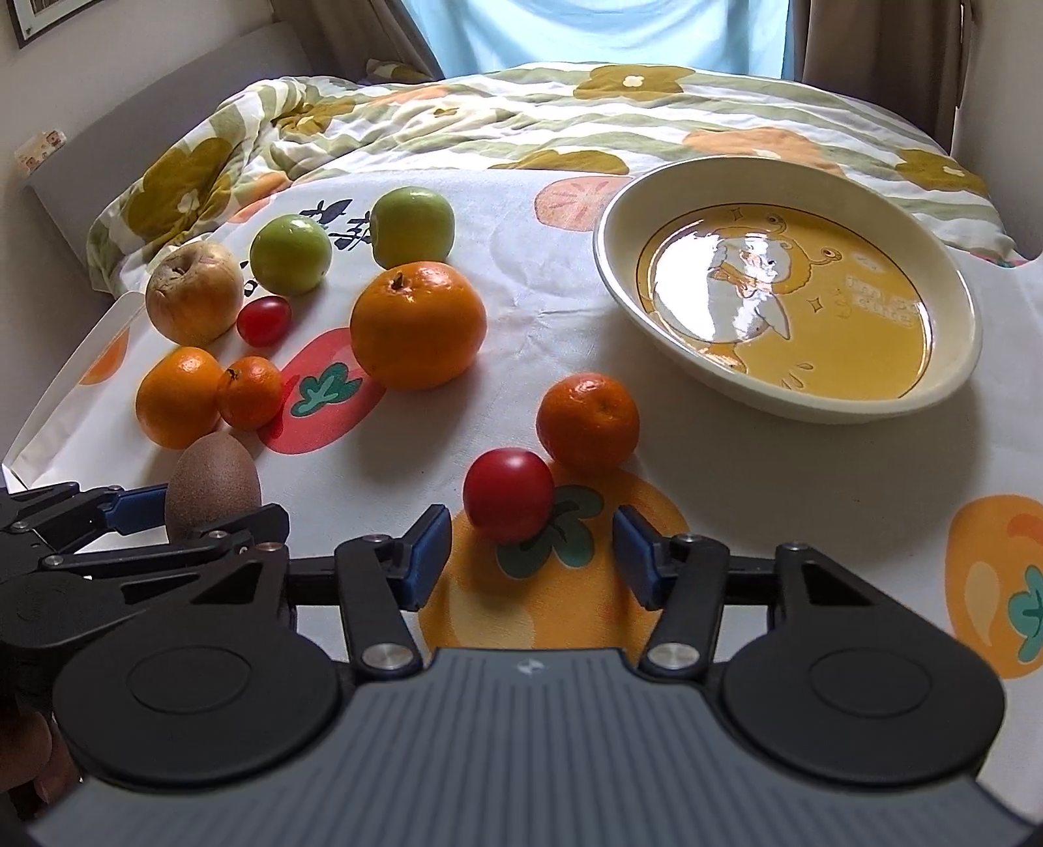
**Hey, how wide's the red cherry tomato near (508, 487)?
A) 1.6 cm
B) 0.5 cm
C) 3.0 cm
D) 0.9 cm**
C) 3.0 cm

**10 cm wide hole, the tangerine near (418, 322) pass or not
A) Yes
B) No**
A) Yes

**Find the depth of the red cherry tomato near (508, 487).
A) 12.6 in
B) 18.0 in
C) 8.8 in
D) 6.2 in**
D) 6.2 in

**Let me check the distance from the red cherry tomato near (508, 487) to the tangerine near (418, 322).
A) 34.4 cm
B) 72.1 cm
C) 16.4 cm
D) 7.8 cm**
D) 7.8 cm

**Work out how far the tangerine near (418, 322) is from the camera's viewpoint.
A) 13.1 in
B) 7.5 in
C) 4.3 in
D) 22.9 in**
B) 7.5 in

